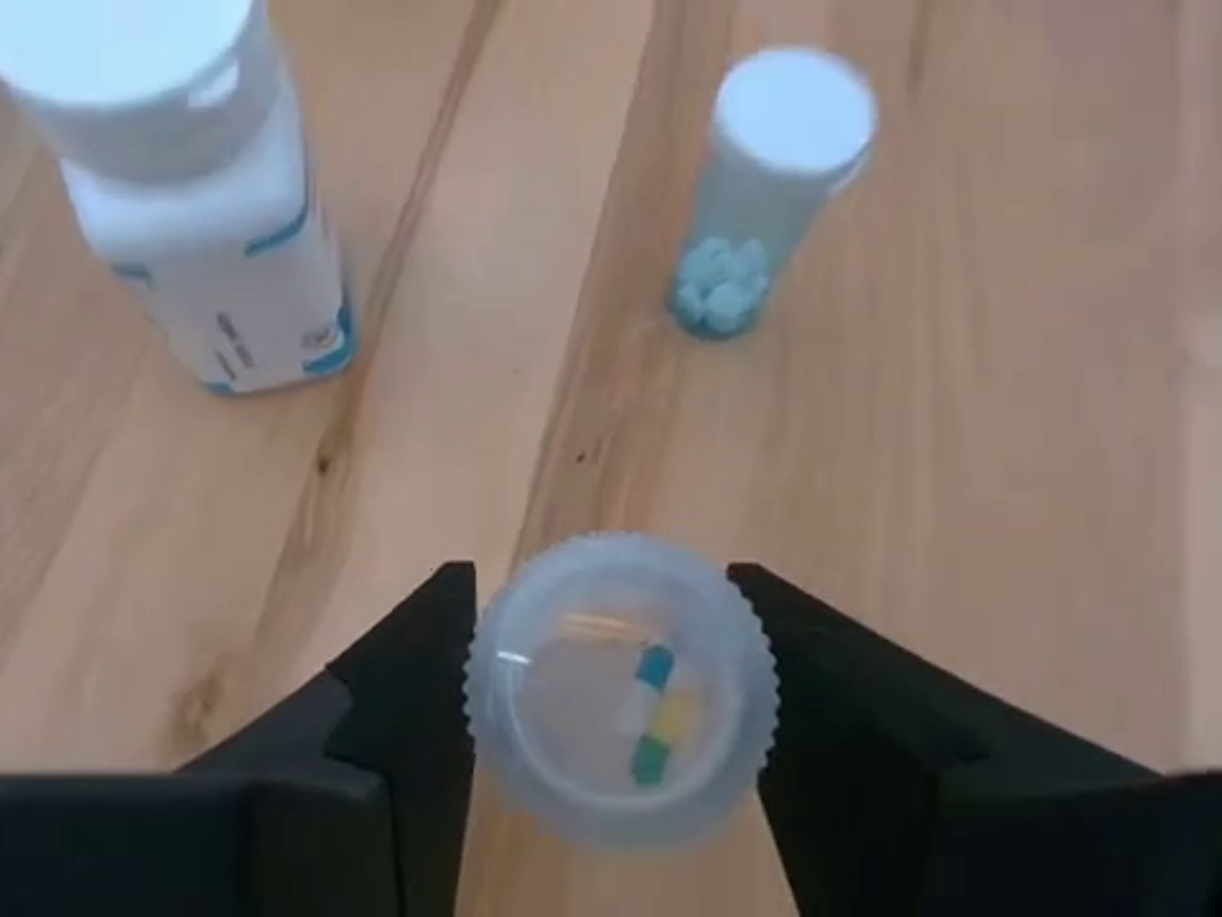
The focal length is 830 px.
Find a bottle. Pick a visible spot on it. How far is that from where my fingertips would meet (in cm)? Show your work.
Where the fingertips would meet: pixel (597, 610), depth ≈ 11.0 cm
Bottle: pixel (148, 85), depth ≈ 10.9 cm
Forward = object depth - fingertip depth = 10.9 - 11.0 = -0.1 cm
Right of the fingertips ≈ -6.0 cm
Down from the fingertips ≈ -7.0 cm
Straight-line distance = √(forward² + right² + down²) = √((-0.1)² + (-6.0)² + (-7.0)²) = 9.2 cm
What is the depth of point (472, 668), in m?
0.087
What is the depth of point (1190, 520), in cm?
17.9
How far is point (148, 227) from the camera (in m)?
0.124
